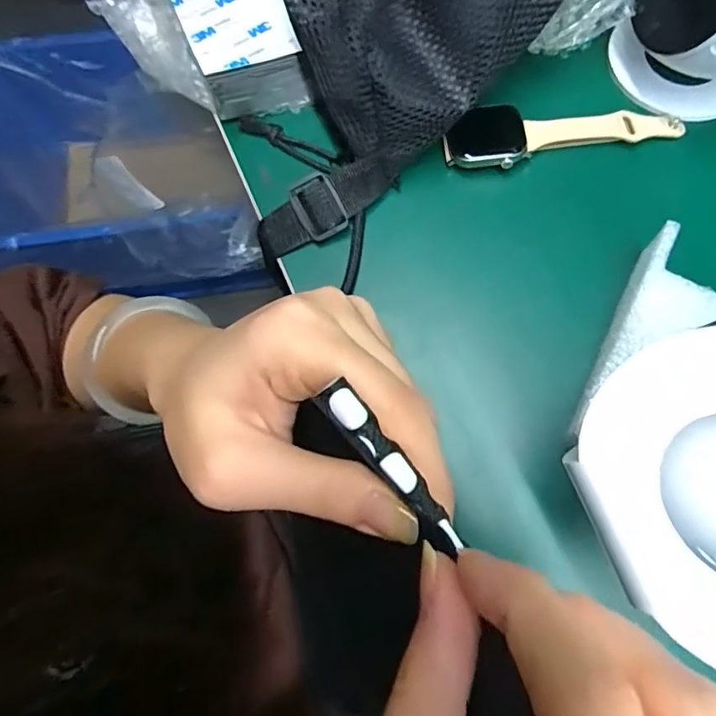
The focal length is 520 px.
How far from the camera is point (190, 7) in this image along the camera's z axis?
0.881 ft

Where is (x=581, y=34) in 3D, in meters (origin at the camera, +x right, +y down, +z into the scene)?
(0.116, -0.170, 0.239)

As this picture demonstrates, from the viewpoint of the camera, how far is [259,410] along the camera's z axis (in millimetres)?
149

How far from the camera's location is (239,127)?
29.4 cm

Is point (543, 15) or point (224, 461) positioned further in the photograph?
point (543, 15)

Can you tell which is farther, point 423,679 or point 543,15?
point 543,15

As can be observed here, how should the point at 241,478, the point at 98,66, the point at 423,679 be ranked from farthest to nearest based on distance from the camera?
the point at 98,66 → the point at 241,478 → the point at 423,679

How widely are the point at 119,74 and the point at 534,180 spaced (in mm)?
1019

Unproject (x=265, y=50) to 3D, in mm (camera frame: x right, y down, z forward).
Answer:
(-46, -157, 257)

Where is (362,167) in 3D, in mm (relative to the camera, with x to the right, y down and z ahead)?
(3, -97, 256)

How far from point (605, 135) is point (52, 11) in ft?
4.669

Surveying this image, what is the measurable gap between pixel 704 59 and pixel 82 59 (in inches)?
42.77

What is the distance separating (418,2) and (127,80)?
101.8cm

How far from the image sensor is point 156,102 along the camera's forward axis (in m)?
1.098

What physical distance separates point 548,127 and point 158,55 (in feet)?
0.719

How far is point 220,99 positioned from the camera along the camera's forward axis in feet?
0.901

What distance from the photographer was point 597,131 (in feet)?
0.839

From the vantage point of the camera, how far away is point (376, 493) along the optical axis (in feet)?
0.456

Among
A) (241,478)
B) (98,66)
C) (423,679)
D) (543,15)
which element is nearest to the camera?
(423,679)

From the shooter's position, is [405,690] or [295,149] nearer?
[405,690]

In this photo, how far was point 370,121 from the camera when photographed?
236mm

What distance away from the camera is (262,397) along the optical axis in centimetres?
14.6

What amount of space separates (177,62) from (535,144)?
0.672ft
